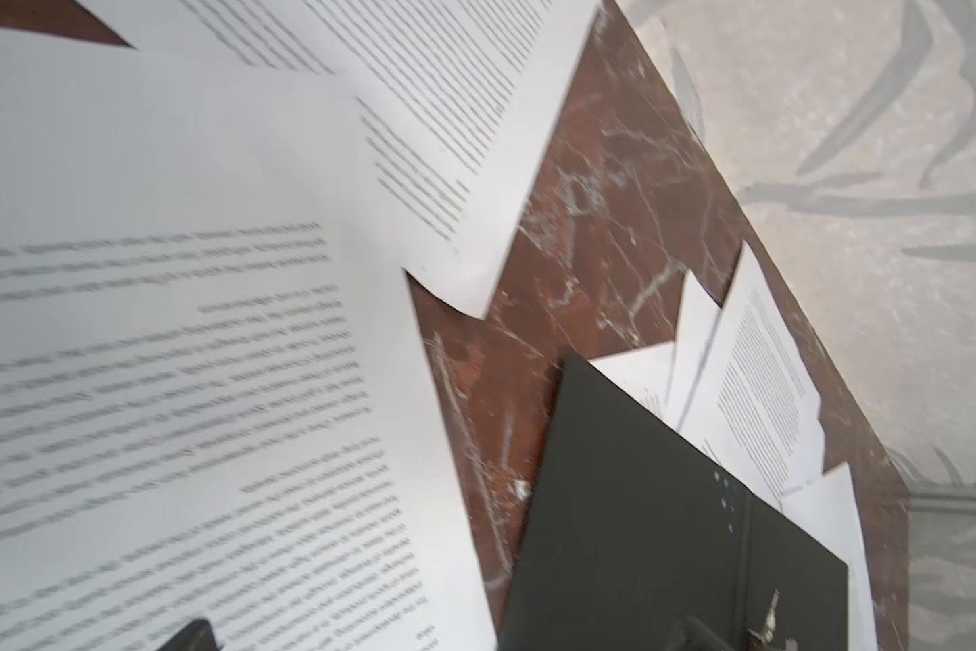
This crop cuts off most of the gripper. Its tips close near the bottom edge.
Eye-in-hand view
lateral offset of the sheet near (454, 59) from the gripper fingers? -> right 0.011m
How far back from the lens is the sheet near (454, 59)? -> 0.251m
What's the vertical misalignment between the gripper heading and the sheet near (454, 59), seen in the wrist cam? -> up 0.126m
